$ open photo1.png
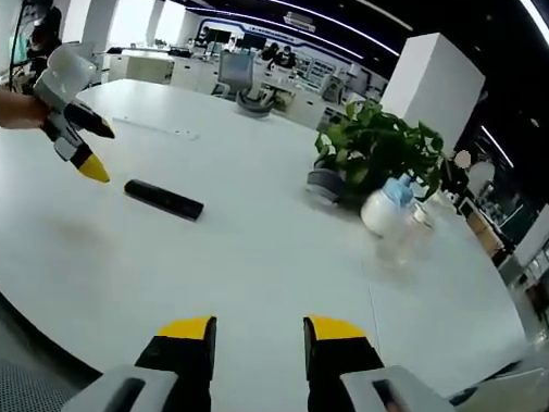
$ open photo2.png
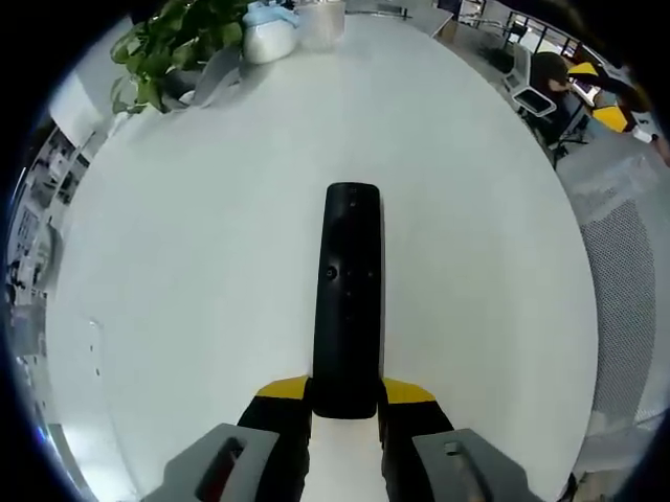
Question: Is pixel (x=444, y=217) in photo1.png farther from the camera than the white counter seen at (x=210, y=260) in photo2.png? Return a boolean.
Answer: True

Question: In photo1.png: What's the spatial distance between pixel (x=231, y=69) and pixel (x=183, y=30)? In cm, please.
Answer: Approx. 426.9 centimeters.

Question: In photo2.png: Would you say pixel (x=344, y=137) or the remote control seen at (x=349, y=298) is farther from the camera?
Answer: Pixel (x=344, y=137).

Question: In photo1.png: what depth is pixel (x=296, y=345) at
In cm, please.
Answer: Approx. 25.0 centimeters.

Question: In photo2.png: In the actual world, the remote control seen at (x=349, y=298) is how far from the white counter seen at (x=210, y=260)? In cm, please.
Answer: Approx. 11.2 centimeters.

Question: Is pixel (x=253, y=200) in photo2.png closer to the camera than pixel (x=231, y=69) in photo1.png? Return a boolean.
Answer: True

